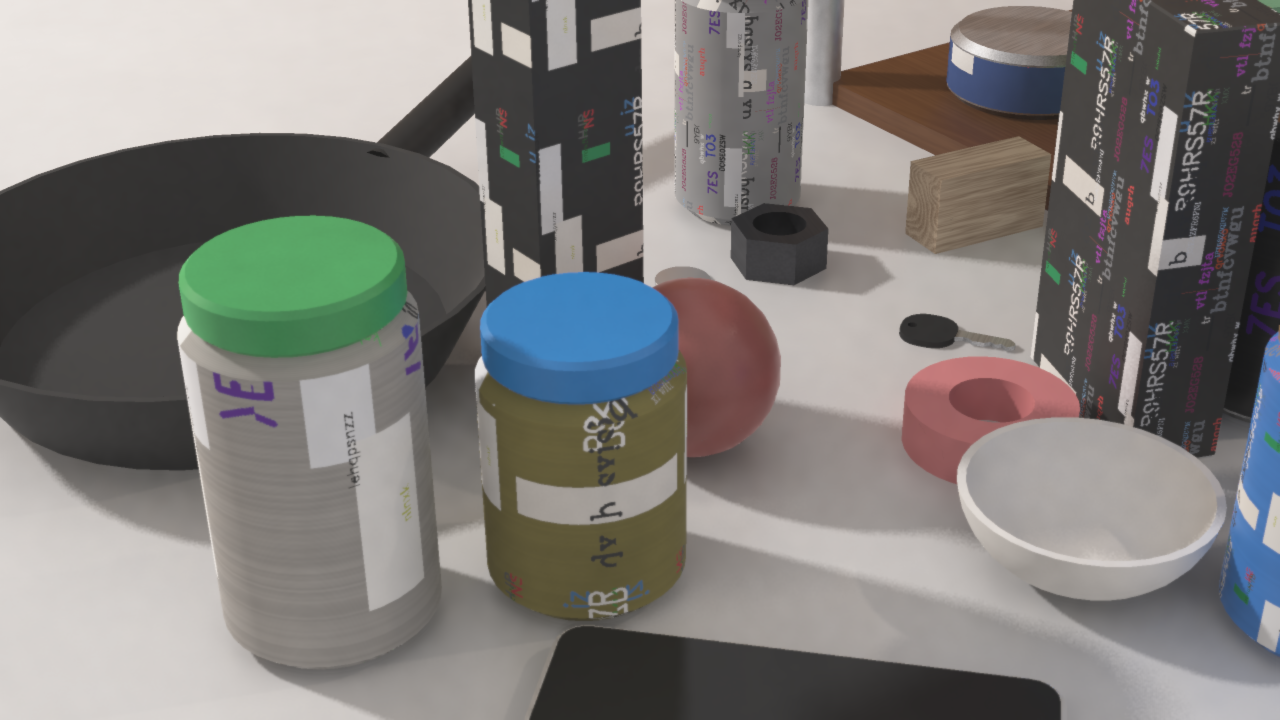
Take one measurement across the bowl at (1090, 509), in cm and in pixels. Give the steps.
True size: about 8.4 cm
Edges: (958, 487), (1218, 531)
Size in the image = sqrt((1218 - 958)^2 + (531 - 487)^2) = 264 px
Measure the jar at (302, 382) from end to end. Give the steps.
True size: about 14.1 cm
Edges: (289, 217), (327, 668)
Size in the image = sqrt((327 - 289)^2 + (668 - 217)^2) = 453 px
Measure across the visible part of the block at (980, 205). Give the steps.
True size: about 4.4 cm
Edges: (967, 148), (988, 240)
Size in the image = sqrt((988 - 967)^2 + (240 - 148)^2) = 94 px
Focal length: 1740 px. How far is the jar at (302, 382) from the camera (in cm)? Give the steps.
Distance = focal length * true size / size in the image = 1740 * 14.1 / 453 = 54.2 cm
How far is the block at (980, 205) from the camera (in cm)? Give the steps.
Distance = focal length * true size / size in the image = 1740 * 4.4 / 94 = 81.4 cm
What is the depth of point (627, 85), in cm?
62.0
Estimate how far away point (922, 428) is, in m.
0.643
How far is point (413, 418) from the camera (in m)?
0.529
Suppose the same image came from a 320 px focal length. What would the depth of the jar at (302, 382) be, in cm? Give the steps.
Distance = focal length * true size / size in the image = 320 * 14.1 / 453 = 10.0 cm
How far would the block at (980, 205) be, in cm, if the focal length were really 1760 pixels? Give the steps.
Distance = focal length * true size / size in the image = 1760 * 4.4 / 94 = 82.4 cm
